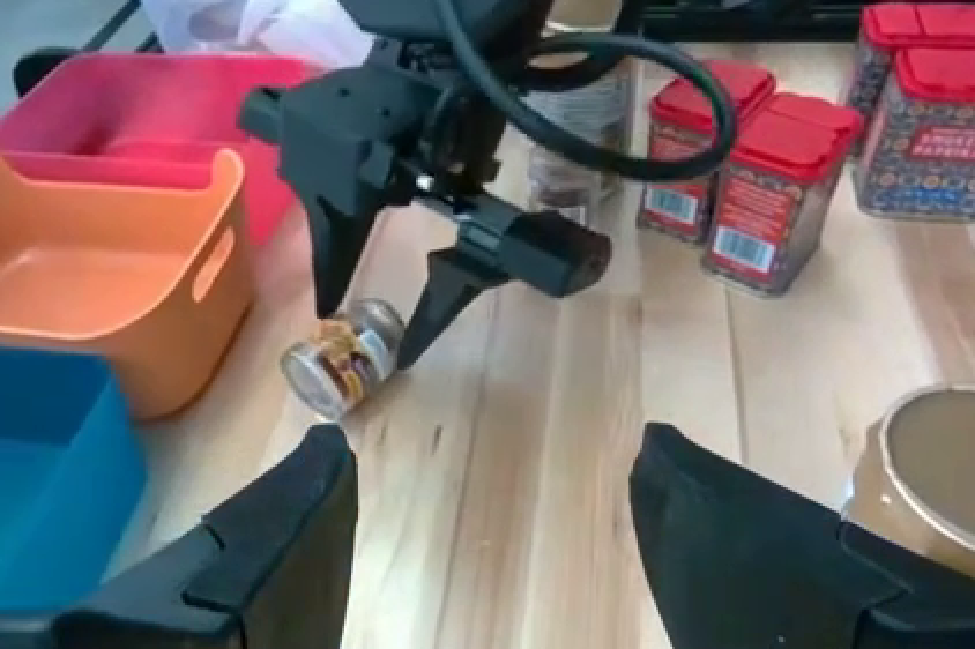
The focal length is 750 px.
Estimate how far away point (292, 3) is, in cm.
48.0
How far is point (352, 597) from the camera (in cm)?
30.7
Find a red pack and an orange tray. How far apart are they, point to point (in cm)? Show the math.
Red pack: pixel (782, 169), depth ≈ 35.0 cm
Orange tray: pixel (88, 269), depth ≈ 46.5 cm
Offset across the image ≈ 37.9 cm
Depth offset = 46.5 - 35.0 = 11.5 cm
Straight-line distance = sqrt(offset across the image^2 + depth offset^2) = sqrt(37.9^2 + 11.5^2) = 39.6 cm
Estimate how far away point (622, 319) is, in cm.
39.9
